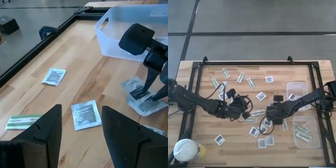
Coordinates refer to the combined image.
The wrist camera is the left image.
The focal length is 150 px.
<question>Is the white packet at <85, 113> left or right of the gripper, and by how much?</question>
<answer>Roughly 21 millimetres to the right.</answer>
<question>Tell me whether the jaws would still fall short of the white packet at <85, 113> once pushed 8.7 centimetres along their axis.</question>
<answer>yes</answer>
